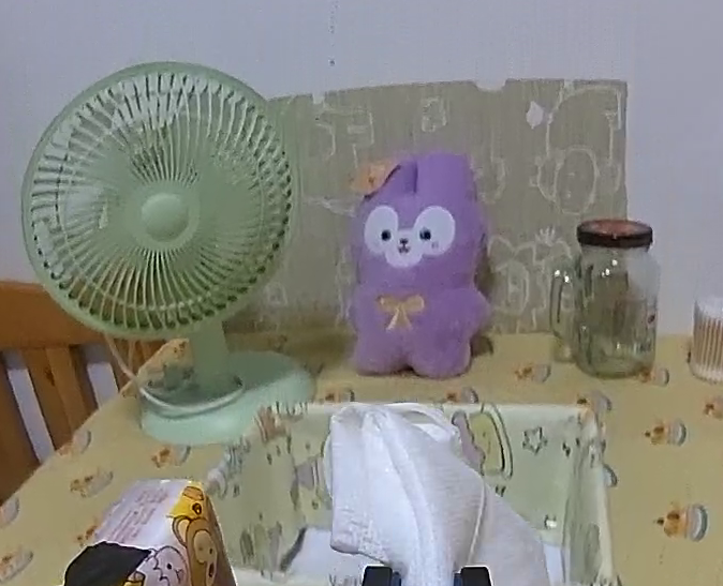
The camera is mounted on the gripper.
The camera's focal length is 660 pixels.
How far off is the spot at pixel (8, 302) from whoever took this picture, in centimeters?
about 84 cm
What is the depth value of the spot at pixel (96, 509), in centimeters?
about 48 cm
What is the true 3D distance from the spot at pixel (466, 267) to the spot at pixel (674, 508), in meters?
about 0.31 m
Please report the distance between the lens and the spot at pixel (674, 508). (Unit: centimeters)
about 39 cm
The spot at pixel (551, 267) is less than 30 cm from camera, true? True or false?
false
